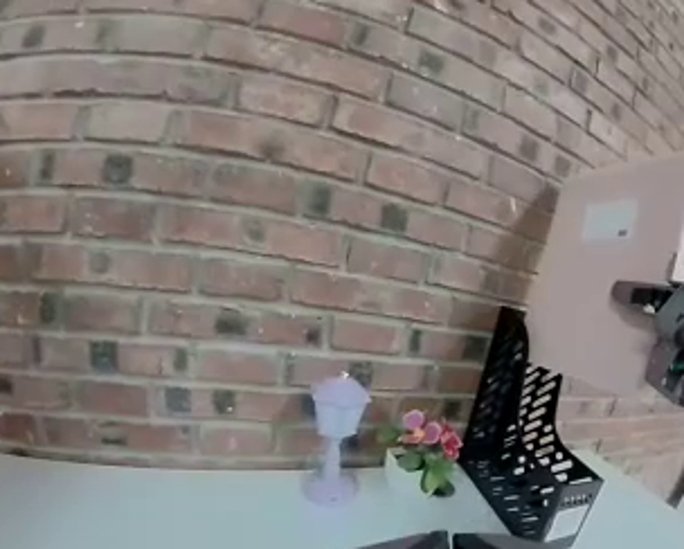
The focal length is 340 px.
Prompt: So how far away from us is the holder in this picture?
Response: 42.9 cm.

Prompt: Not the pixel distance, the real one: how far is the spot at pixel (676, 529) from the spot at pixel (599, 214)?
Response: 59.5 cm.

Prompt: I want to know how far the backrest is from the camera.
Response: No backrest visible.

